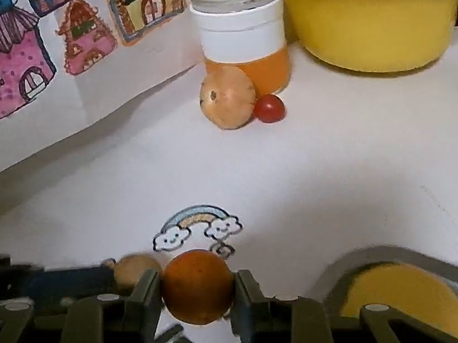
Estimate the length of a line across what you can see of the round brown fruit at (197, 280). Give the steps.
Real size ≈ 2.5 cm
Edges: (197, 249), (197, 324)
Size in pixels = 324 - 249 = 75 px
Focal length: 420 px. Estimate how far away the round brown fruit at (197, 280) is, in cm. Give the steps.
Distance from the camera = focal length × real size / size in pixels = 420 × 2.5 / 75 = 14.0 cm
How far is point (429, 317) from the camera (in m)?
0.135
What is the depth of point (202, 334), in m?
0.214
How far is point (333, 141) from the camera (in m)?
0.315
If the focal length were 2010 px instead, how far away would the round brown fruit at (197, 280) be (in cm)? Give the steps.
Distance from the camera = focal length × real size / size in pixels = 2010 × 2.5 / 75 = 67.0 cm
